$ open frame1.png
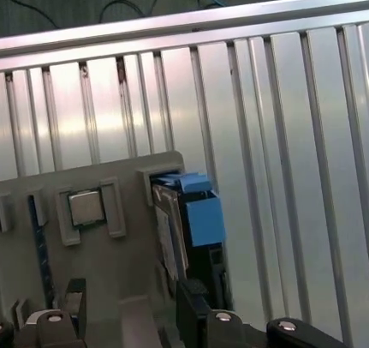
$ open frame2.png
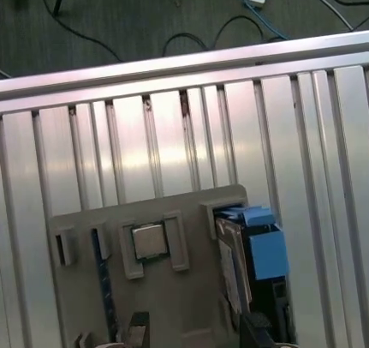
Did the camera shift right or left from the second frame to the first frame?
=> right
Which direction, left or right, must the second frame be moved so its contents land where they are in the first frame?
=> left
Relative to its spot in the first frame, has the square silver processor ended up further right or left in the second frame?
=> right
